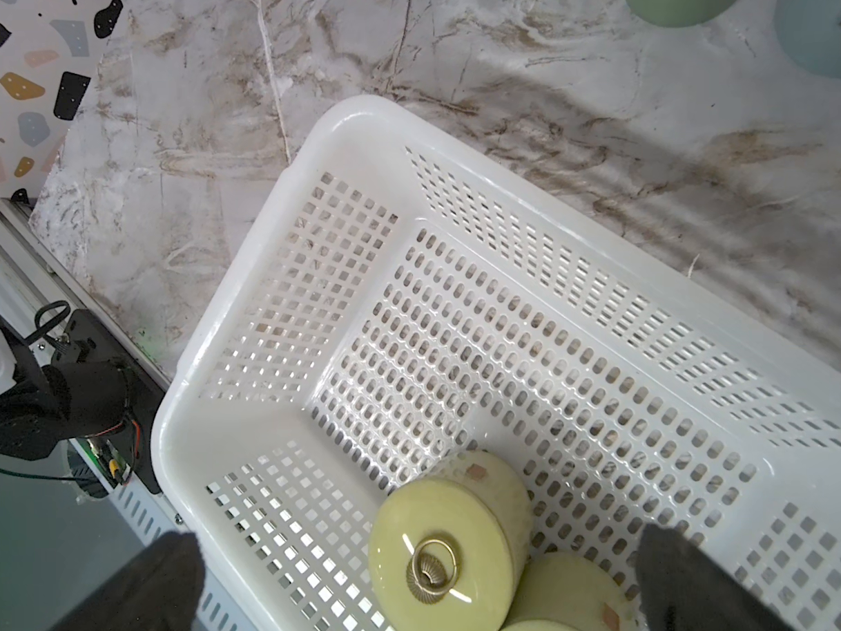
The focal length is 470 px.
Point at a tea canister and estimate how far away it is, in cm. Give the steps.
Location: (447, 545)
Opposite edges: (374, 523), (520, 572)
Apparent span = sqrt((520 - 374)**2 + (572 - 523)**2) = 154 px
True span ~ 7.7 cm
Distance = focal length * true span / apparent span = 470 * 7.7 / 154 = 23.5 cm
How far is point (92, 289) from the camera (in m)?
0.495
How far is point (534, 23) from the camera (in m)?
0.340
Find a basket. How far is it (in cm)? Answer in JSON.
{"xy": [429, 315], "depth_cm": 34.9}
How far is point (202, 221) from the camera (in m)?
0.443
